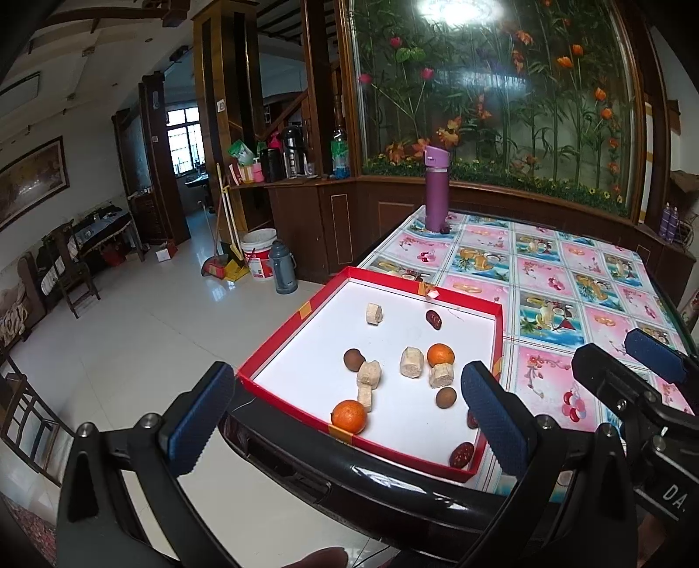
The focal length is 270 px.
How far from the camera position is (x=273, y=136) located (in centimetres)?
177.4

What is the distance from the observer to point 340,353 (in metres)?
0.325

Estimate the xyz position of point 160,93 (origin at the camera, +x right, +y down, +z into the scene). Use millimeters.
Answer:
(-2382, -2496, 2122)

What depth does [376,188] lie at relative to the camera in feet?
4.951

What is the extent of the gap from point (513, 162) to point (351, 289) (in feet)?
4.381

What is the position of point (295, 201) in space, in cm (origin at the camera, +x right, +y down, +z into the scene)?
(-32.9, -55.7, 163.9)

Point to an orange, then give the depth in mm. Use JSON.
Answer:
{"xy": [348, 416], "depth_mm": 221}

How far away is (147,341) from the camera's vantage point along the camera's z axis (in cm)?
146.2

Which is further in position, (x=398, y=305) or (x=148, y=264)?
(x=148, y=264)

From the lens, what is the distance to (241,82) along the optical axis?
159.4 cm

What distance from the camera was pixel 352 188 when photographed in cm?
157.2

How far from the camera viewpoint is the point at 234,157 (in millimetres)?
1733

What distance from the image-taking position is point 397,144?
4.576ft

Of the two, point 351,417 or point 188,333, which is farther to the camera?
point 188,333

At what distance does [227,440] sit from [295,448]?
99 millimetres

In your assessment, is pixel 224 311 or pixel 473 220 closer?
pixel 473 220

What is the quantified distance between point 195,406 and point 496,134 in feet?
5.229

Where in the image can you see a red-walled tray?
(413, 451)

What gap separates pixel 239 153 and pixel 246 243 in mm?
699
